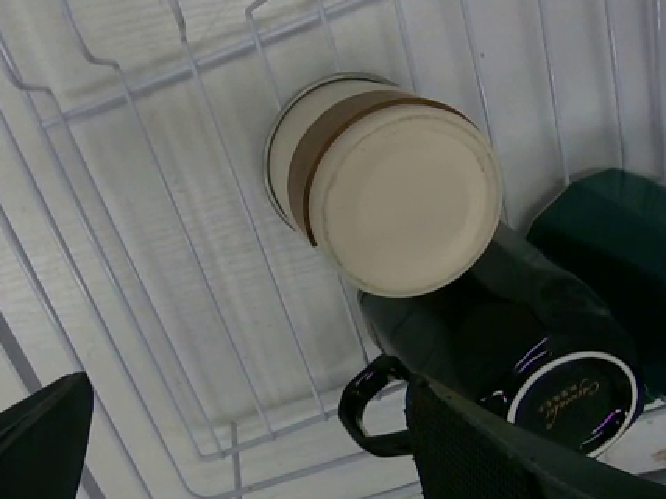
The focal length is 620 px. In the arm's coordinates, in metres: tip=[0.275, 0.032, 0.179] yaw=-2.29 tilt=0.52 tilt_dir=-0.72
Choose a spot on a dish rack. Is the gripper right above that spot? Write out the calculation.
Dish rack: at (214, 331)
Where the gripper would land: (247, 210)
Error right in the picture ≈ -0.018 m
Error up in the picture ≈ -0.068 m
Picture right, in the arm's axes = (cos(yaw), sin(yaw)) = (cos(-2.29), sin(-2.29)) = (-0.659, -0.752)
Picture up, in the arm's axes = (-sin(yaw), cos(yaw)) = (0.752, -0.659)
Move = error right * picture right + error up * picture up = -0.018 * (-0.659, -0.752) + (-0.068) * (0.752, -0.659) = (-0.039, 0.058) m
Goal = tip + move = (0.275, 0.032) + (-0.039, 0.058) = (0.236, 0.090) m
Length of the move = sqrt((-0.039)^2 + 0.058^2) = 0.070 m
Lined up (within 0.02 m)? 0.070 >= 0.02, so no
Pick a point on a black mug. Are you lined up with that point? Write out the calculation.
Black mug: at (515, 334)
Where the gripper would land: (247, 210)
Error right in the picture ≈ 0.090 m
Error up in the picture ≈ -0.015 m
Picture right, in the arm's axes = (cos(yaw), sin(yaw)) = (cos(-2.29), sin(-2.29)) = (-0.659, -0.752)
Picture up, in the arm's axes = (-sin(yaw), cos(yaw)) = (0.752, -0.659)
Move = error right * picture right + error up * picture up = 0.090 * (-0.659, -0.752) + (-0.015) * (0.752, -0.659) = (-0.071, -0.058) m
Goal = tip + move = (0.275, 0.032) + (-0.071, -0.058) = (0.204, -0.026) m
Length of the move = sqrt((-0.071)^2 + (-0.058)^2) = 0.092 m
Lined up (within 0.02 m)? 0.092 >= 0.02, so no
